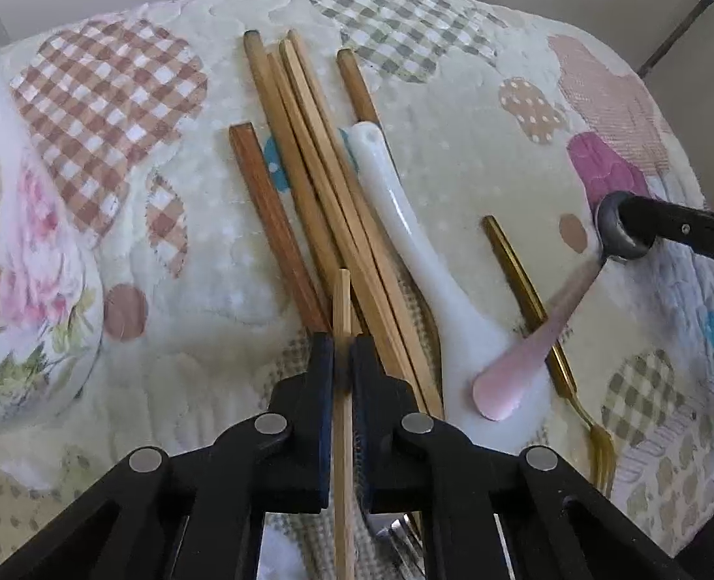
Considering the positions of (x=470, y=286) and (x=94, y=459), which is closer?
(x=94, y=459)

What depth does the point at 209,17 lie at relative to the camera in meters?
0.171

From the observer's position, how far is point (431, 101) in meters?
0.185

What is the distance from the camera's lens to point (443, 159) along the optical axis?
0.176 m

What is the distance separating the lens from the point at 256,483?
68 mm

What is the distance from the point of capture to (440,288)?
14.9cm

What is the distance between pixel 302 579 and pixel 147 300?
116mm

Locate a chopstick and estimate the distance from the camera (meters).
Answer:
(342, 321), 0.135 meters

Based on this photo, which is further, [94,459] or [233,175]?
[233,175]

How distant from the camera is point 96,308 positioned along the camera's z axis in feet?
0.385

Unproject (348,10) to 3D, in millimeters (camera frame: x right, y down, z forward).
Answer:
(-3, -160, 191)

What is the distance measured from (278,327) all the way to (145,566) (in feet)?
0.321

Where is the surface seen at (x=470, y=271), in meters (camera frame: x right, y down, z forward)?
(0.047, -0.007, 0.162)

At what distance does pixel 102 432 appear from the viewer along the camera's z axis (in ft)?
0.376

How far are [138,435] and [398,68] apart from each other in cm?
20.4

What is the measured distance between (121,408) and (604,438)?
19.7cm

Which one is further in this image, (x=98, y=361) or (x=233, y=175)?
(x=233, y=175)

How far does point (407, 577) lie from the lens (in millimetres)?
123
